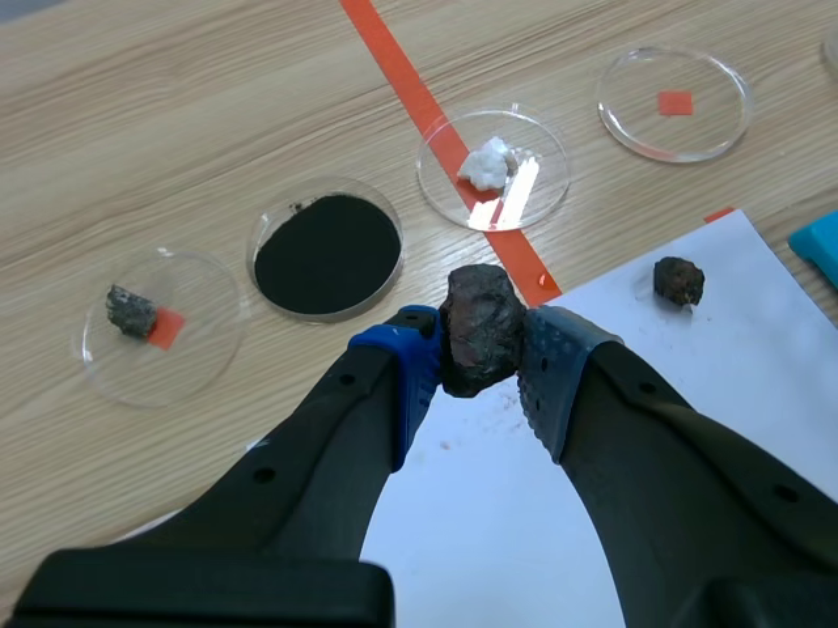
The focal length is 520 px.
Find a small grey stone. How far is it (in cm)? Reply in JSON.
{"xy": [127, 310], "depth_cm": 26.5}
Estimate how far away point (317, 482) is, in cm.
7.9
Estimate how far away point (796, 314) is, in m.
0.269
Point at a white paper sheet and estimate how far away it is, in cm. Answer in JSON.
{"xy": [524, 522], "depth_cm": 23.7}
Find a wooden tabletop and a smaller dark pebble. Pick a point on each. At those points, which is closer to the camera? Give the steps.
Wooden tabletop: pixel (195, 118), depth: about 34.1 cm
Smaller dark pebble: pixel (680, 278), depth: about 26.0 cm
Comparison: 26.0 < 34.1
Closer to the camera: smaller dark pebble
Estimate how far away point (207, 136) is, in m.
0.335
